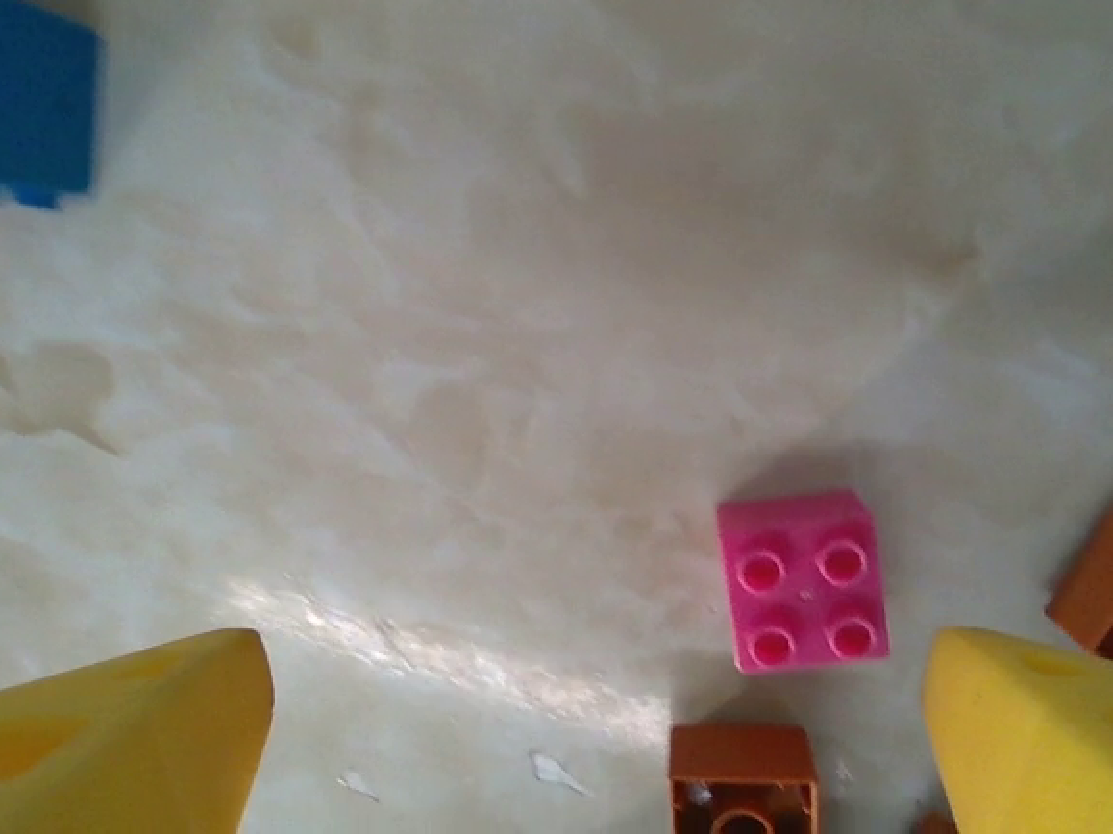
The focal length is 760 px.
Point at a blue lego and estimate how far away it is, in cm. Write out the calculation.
Location: (37, 56)
Endpoints: (40, 10), (40, 206)
Size in the image = 206 - 10 = 196 px
True size ≈ 4.2 cm
Distance = focal length × true size / size in the image = 760 × 4.2 / 196 = 16.3 cm
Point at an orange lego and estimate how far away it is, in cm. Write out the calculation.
Location: (741, 777)
Endpoints: (669, 779), (816, 779)
Size in the image = 816 - 669 = 147 px
True size ≈ 3.0 cm
Distance = focal length × true size / size in the image = 760 × 3.0 / 147 = 15.5 cm
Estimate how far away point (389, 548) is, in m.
0.186
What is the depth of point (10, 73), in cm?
15.7
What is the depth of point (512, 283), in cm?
17.4
